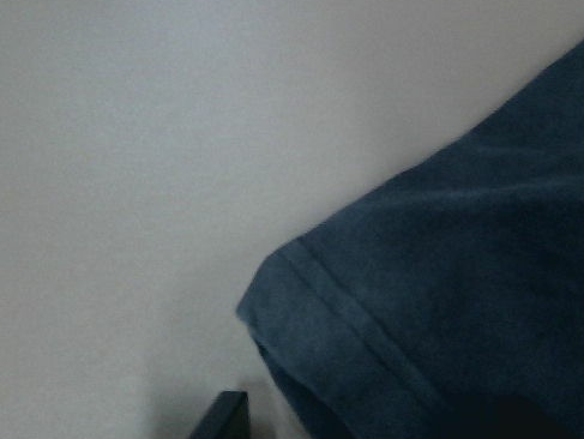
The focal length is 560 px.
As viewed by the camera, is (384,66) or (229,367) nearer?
(229,367)

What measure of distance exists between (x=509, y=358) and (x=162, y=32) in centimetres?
15.1

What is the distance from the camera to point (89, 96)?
18.7 cm

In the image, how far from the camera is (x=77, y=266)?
0.557ft

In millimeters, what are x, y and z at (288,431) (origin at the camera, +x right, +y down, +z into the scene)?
(-1, 57, 153)

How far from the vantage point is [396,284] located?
0.512 feet

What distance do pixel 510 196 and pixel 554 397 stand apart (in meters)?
0.057

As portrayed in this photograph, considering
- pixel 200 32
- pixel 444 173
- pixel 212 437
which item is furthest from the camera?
pixel 200 32

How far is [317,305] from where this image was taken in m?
0.158

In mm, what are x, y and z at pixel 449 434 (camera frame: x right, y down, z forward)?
(40, 55, 141)

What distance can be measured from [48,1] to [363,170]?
0.126 meters

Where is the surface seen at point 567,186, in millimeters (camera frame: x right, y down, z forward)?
(82, -10, 162)

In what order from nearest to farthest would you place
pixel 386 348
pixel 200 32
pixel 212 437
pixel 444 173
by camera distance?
1. pixel 212 437
2. pixel 386 348
3. pixel 444 173
4. pixel 200 32

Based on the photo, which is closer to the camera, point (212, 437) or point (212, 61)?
point (212, 437)

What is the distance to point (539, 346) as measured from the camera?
149mm

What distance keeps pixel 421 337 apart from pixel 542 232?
0.049m

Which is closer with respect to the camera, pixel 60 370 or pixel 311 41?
pixel 60 370

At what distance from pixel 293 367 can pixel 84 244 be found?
0.073m

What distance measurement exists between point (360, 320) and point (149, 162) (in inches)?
3.24

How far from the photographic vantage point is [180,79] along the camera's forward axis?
0.187m

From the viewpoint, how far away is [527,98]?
178 millimetres

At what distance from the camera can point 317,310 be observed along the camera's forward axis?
0.158m

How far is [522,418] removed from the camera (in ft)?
0.437
